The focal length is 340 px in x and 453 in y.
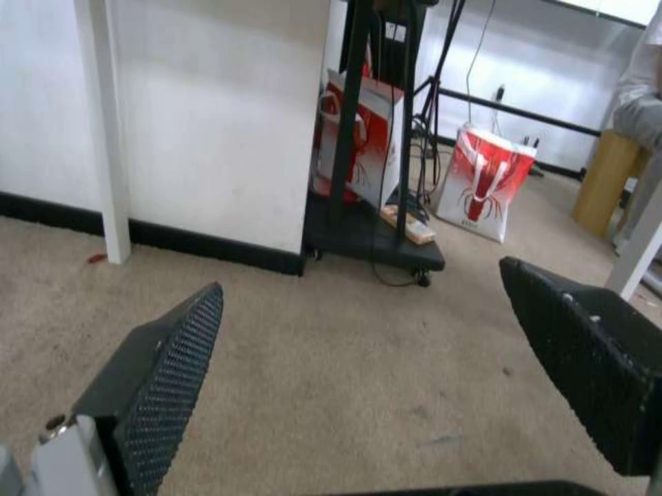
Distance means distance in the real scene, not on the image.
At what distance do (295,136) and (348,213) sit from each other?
13.49 inches

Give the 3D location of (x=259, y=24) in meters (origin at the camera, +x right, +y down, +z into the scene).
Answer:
(-0.150, -0.360, 0.698)

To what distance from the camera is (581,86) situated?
269.0 cm

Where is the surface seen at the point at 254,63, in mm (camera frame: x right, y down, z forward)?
(-166, -308, 723)

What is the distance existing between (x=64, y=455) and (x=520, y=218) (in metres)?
1.981

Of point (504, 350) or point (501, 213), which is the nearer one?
point (504, 350)

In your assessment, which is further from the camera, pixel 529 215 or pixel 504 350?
pixel 529 215

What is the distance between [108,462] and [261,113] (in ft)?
2.469

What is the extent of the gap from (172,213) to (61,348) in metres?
0.331

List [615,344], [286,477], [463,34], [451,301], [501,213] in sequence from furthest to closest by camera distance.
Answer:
[463,34] > [501,213] > [451,301] > [286,477] > [615,344]

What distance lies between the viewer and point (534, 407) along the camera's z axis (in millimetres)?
722

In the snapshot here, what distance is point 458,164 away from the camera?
1365 millimetres

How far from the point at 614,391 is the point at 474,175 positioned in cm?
139.1

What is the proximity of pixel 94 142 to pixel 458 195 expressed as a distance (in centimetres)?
123.7

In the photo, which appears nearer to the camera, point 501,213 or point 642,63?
point 501,213

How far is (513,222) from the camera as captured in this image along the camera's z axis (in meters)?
1.657

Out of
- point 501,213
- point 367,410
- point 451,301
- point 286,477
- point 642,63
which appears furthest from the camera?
point 642,63

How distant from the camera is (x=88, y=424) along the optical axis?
64 mm

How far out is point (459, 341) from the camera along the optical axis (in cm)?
84.3

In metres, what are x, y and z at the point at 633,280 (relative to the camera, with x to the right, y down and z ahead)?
(0.724, 0.048, 0.801)

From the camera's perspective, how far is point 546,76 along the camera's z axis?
2.659 metres

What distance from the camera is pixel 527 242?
149.9cm

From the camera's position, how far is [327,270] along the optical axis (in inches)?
37.57
